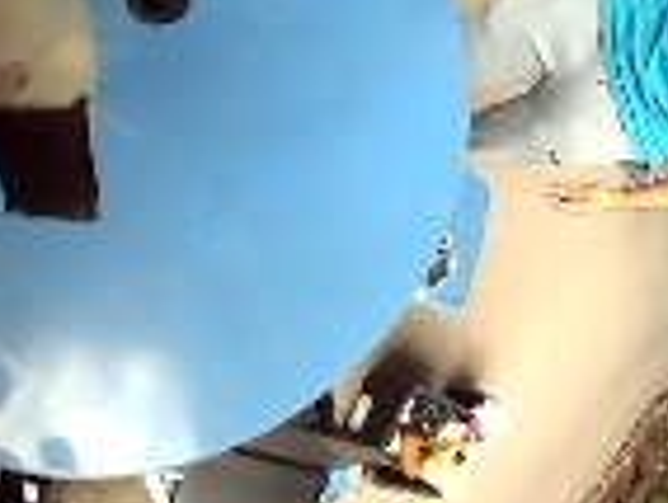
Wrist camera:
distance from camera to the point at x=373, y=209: 504 millimeters
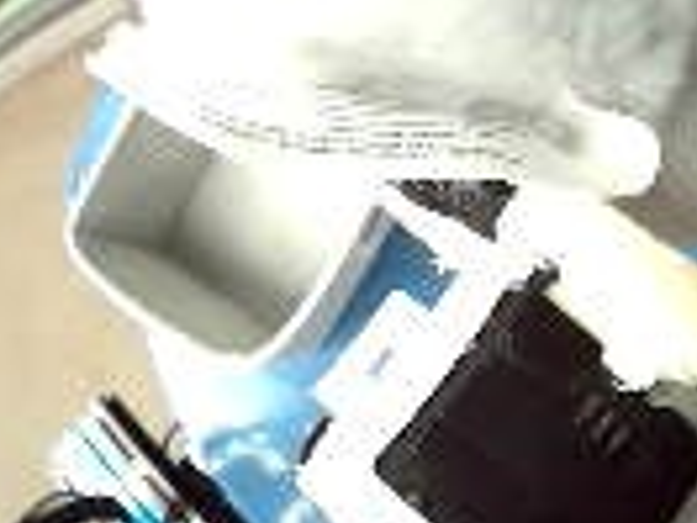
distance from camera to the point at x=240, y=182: 447 millimeters
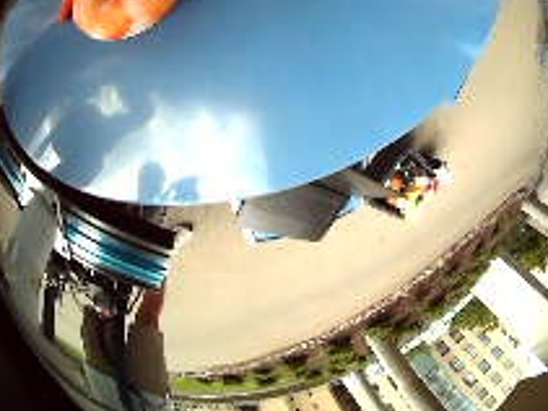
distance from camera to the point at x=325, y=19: 121 millimeters
